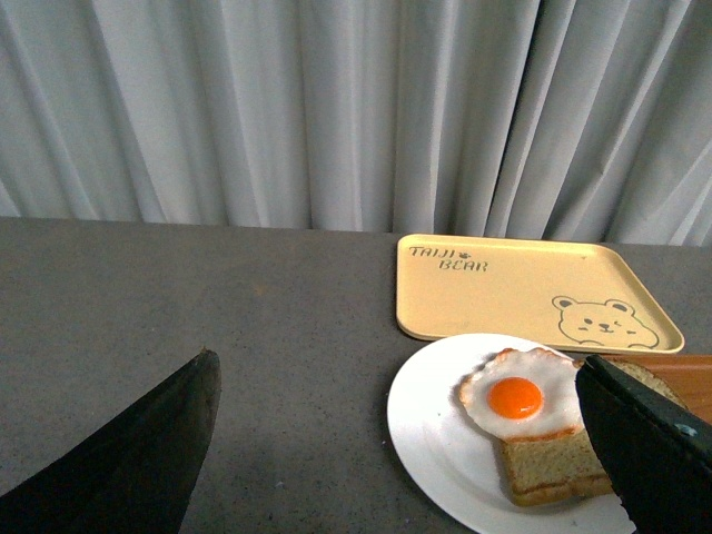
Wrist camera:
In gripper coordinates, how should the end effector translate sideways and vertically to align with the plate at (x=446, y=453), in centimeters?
It's 6.4 cm right and 23.2 cm down in the gripper's frame.
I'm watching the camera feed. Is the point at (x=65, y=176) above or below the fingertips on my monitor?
In the 2D image, the point at (x=65, y=176) is above the fingertips.
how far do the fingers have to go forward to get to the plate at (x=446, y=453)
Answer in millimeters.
The plate at (x=446, y=453) is 157 mm ahead.
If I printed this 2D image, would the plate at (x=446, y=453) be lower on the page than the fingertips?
Yes.
